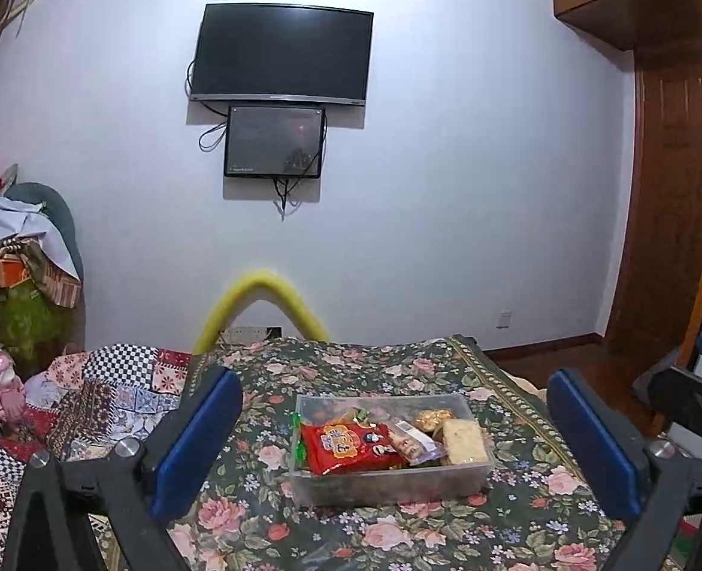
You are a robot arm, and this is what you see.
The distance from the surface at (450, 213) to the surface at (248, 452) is 5 ft.
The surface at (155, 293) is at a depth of 5 ft.
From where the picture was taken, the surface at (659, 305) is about 5 ft away.
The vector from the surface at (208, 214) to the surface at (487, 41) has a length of 5 ft.
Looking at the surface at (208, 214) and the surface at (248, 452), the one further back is the surface at (208, 214).
